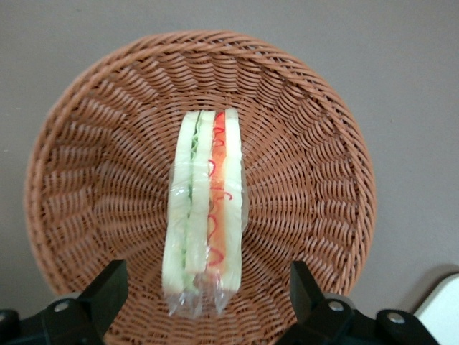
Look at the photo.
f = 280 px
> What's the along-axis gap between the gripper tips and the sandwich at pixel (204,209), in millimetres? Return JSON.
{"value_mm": 25}
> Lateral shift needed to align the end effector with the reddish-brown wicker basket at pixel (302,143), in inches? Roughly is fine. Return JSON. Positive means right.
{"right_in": 3}
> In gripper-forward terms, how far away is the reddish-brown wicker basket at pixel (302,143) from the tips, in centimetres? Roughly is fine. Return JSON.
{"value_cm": 12}
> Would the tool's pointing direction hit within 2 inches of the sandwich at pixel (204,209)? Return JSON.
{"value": true}
